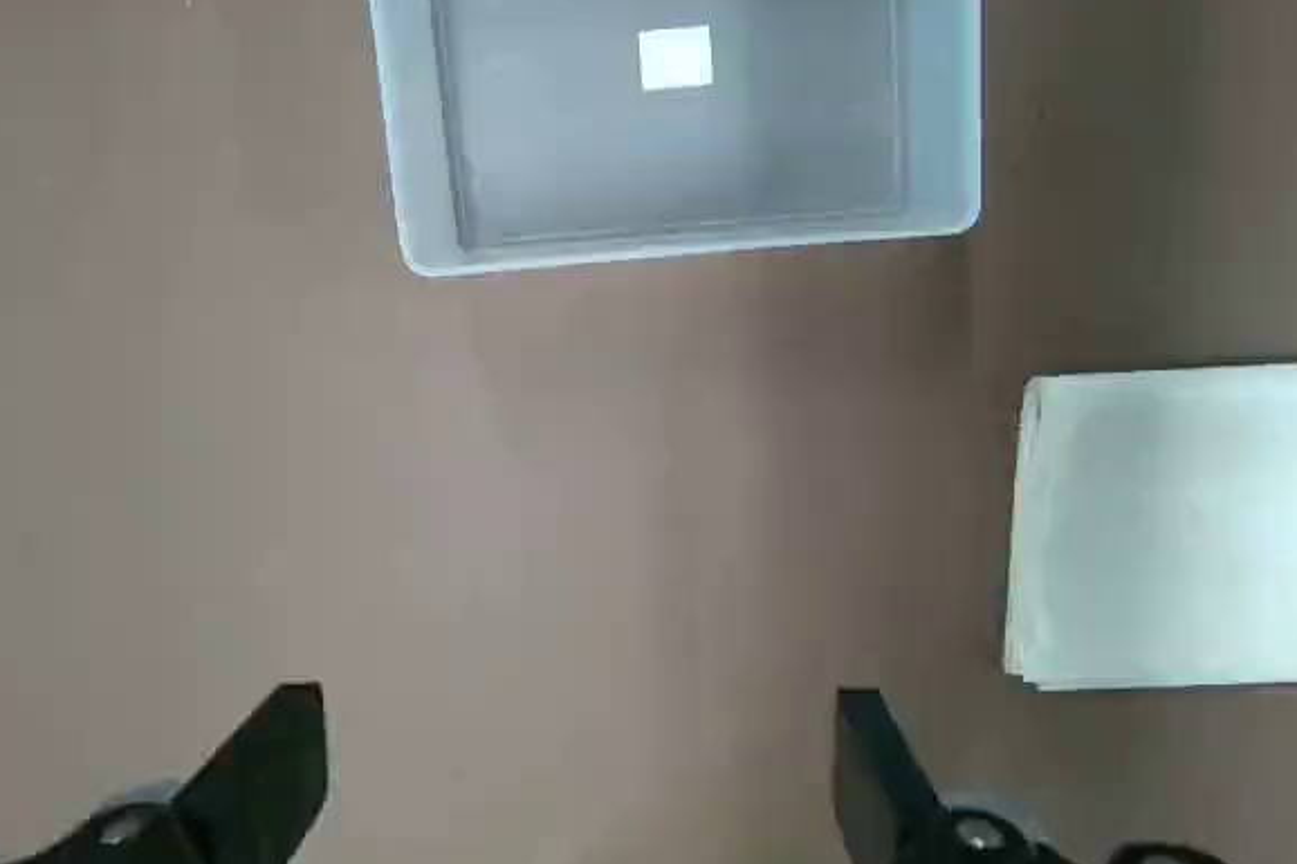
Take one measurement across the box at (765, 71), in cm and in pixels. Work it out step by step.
Real size ≈ 32.5 cm
Opposite edges: (380, 71), (979, 71)
Size in pixels = 979 - 380 = 599 px
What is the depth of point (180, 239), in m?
0.582
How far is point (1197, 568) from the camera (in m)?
0.602
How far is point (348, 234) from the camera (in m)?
0.580
